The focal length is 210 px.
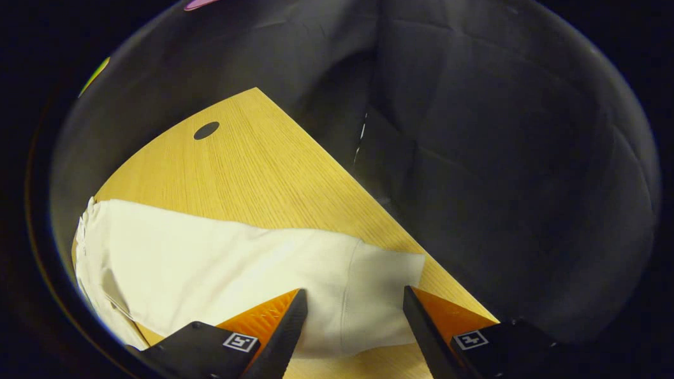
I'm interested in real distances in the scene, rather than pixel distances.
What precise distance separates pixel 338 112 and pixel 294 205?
578 mm

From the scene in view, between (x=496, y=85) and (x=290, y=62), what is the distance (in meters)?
0.51

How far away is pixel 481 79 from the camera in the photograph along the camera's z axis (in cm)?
28.4

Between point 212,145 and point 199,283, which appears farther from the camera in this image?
point 212,145

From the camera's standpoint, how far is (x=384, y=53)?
1.523 feet

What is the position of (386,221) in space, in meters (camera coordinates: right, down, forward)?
(0.048, 0.035, 0.192)

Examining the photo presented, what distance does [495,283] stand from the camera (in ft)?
1.58

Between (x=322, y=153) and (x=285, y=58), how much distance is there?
1.358 feet

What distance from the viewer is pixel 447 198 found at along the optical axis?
0.58 m

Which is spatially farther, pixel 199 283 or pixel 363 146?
pixel 363 146

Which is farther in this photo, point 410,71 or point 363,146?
point 363,146

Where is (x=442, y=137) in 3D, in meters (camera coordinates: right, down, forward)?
(0.277, -0.160, 0.477)

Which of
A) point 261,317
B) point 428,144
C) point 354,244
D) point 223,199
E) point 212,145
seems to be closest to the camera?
point 261,317

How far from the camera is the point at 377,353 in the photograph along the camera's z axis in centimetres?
10.8

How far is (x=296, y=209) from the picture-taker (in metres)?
0.21

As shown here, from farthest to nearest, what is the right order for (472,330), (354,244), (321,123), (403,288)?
(321,123), (354,244), (403,288), (472,330)

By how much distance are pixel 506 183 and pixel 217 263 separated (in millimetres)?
558

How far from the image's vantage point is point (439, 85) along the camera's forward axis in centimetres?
38.9

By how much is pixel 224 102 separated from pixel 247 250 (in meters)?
0.47

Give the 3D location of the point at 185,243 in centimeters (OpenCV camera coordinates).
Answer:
(-18.4, 6.8, 18.8)

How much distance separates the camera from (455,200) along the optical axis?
551 millimetres

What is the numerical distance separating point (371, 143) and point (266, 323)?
32.52 inches

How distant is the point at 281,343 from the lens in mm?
73
